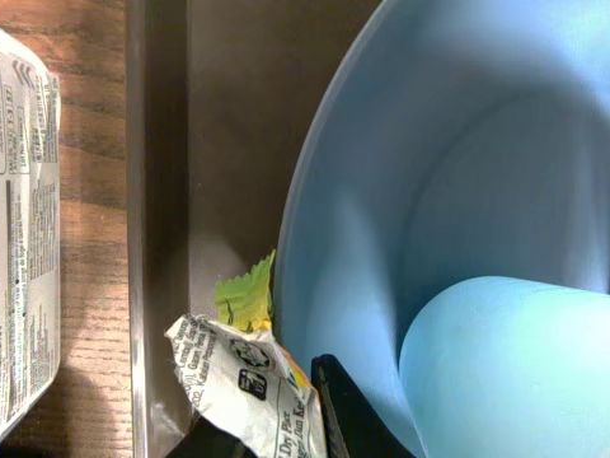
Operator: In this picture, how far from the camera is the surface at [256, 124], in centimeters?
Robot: Roughly 12.8 centimeters.
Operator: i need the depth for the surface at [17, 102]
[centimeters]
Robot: Roughly 9.7 centimeters.
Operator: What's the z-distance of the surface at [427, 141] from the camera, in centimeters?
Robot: Roughly 12.4 centimeters.
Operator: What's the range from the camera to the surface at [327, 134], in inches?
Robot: Roughly 4.3 inches.
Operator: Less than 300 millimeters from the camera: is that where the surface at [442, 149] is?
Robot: Yep.
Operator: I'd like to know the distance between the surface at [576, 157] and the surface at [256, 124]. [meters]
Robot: Roughly 0.101 meters.
